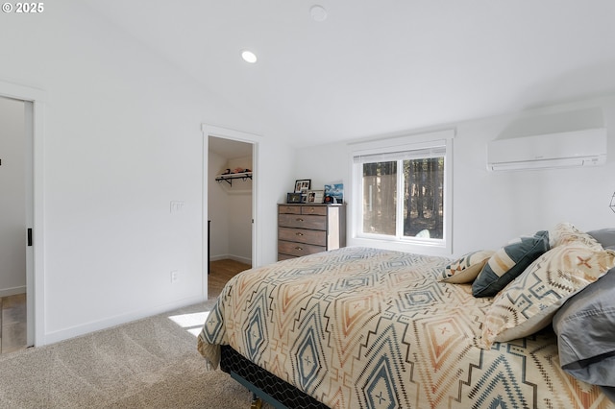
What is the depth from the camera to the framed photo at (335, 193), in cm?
404.5
